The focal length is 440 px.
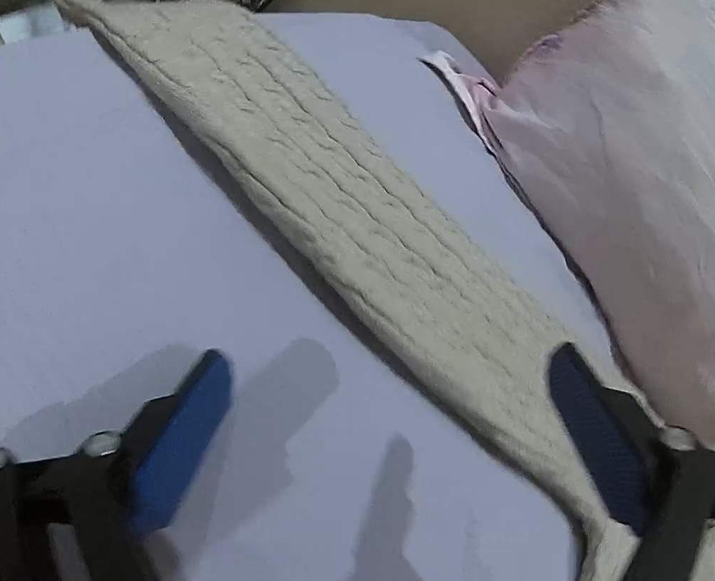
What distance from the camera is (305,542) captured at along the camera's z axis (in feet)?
0.38

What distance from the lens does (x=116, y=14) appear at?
0.14 metres

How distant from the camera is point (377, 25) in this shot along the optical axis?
30.6cm

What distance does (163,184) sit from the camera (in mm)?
136

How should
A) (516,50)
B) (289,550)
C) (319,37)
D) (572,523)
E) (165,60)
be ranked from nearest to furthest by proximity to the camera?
(289,550), (165,60), (572,523), (319,37), (516,50)

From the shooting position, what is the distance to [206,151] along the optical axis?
0.15 m

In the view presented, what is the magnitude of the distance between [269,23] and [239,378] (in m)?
0.20

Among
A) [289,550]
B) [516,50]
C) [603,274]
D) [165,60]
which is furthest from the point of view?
[516,50]

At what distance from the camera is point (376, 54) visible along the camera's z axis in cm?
27.4

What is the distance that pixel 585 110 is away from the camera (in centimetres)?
26.6

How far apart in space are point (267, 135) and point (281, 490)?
0.13m

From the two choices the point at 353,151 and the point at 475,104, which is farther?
the point at 475,104

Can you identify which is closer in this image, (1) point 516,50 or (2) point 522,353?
(2) point 522,353

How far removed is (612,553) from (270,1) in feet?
2.36

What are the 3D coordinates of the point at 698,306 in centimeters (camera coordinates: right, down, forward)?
(25.6, 2.1, 26.0)

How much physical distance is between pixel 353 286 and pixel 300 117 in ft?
0.26

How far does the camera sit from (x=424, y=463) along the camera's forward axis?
0.499 ft

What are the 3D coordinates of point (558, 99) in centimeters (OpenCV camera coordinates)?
(14.9, -13.9, 27.9)

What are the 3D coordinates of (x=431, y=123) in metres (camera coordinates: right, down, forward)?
(0.048, -0.108, 0.269)

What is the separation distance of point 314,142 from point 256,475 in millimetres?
132

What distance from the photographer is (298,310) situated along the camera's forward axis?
15.0 centimetres

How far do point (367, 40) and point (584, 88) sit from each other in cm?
16.4

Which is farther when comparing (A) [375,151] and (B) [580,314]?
(B) [580,314]
